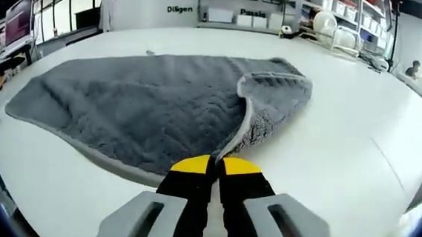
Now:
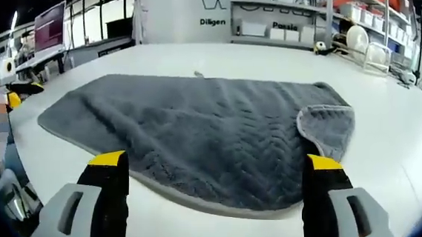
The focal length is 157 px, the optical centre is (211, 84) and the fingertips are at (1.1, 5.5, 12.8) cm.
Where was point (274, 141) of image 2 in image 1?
[209, 108]
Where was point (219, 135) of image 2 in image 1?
[152, 102]
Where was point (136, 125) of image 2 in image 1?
[80, 97]
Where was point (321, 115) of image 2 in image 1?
[268, 82]
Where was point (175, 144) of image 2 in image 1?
[110, 111]
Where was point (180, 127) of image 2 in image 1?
[118, 95]
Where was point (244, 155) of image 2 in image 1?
[172, 121]
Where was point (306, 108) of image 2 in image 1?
[249, 74]
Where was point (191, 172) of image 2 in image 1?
[117, 135]
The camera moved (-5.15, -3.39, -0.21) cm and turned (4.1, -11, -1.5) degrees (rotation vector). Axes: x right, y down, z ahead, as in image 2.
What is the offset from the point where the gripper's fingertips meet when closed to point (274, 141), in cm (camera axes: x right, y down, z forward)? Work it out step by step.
In image 1: (209, 108)
Lens distortion: too large to triangulate
Depth ≈ 19.1 cm
Right of the camera ≈ 8.4 cm
Down from the camera ≈ 7.8 cm
Offset = (right, down, depth) - fingertips = (8.4, 7.8, 19.1) - (1.1, 5.5, 12.8) = (7.3, 2.3, 6.3) cm
Between the fingers? no
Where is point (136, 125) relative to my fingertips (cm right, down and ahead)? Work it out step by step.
In image 1: (80, 97)
Lens distortion: too large to triangulate
Depth ≈ 22.4 cm
Right of the camera ≈ -12.1 cm
Down from the camera ≈ 6.6 cm
Offset = (right, down, depth) - fingertips = (-12.1, 6.6, 22.4) - (1.1, 5.5, 12.8) = (-13.2, 1.1, 9.6) cm
Between the fingers? no
